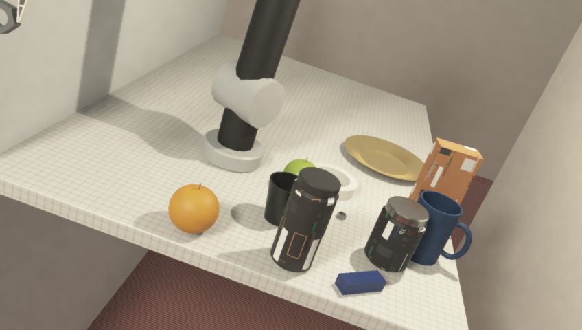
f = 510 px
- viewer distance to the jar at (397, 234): 808 mm
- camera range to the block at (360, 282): 767 mm
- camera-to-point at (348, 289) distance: 758 mm
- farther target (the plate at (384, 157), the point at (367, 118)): The point at (367, 118)
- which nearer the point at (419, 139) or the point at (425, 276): The point at (425, 276)
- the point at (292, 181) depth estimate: 888 mm
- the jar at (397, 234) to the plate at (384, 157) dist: 482 mm
